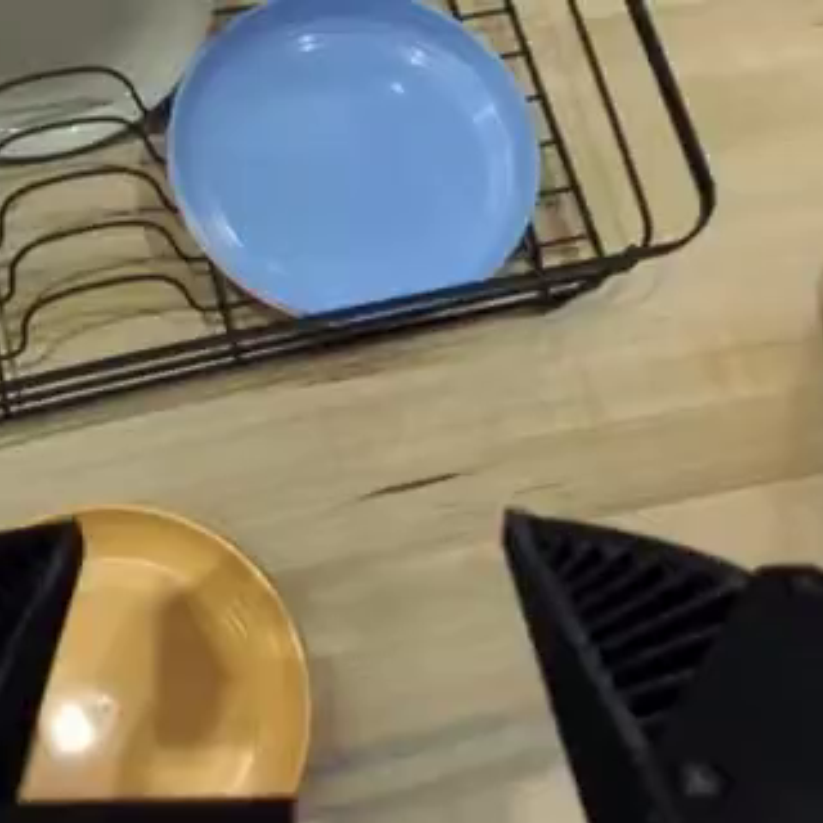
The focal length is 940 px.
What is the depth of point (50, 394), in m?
0.411
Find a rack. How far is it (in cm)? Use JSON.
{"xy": [214, 284], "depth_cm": 46.7}
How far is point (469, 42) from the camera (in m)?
0.465
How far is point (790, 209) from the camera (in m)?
0.510
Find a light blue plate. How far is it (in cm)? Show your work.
Pixel: (351, 150)
Opposite edges: (165, 158), (538, 158)
Size in pixels = 538 - 165 = 373 px
True size ≈ 18.0 cm
Depth = focal length · true size / size in pixels = 940 · 18.0 / 373 = 45.4 cm
